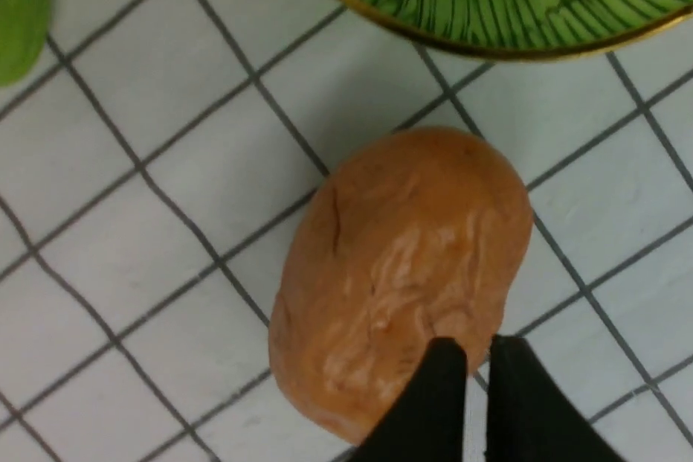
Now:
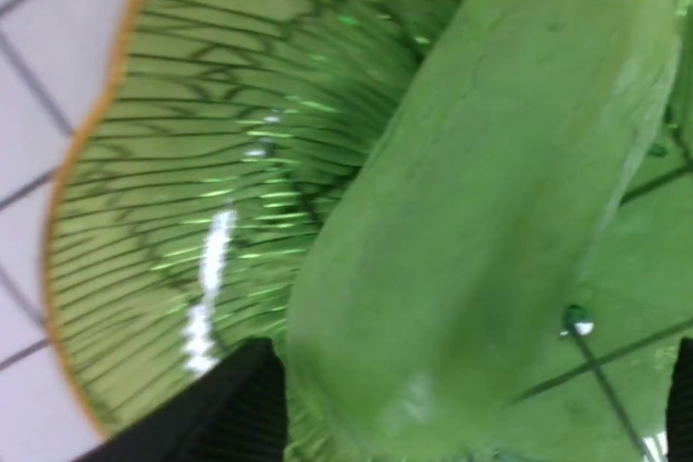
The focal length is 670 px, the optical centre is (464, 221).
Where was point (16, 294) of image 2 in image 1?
out of view
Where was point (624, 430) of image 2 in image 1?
out of view
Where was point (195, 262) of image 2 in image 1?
out of view
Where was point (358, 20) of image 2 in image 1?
out of view
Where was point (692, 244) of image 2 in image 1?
out of view
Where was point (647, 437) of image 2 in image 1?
out of view
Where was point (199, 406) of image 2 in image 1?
on the gripper
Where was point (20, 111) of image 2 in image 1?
out of view
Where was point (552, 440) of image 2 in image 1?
out of view
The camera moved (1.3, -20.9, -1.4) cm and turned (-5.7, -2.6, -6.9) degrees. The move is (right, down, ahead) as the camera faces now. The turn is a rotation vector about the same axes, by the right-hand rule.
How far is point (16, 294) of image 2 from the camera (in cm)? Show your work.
In image 1: out of view, so can't triangulate
Estimated depth ≈ 20.1 cm
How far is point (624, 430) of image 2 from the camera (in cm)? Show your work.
In image 1: out of view, so can't triangulate
Estimated depth ≈ 19.3 cm
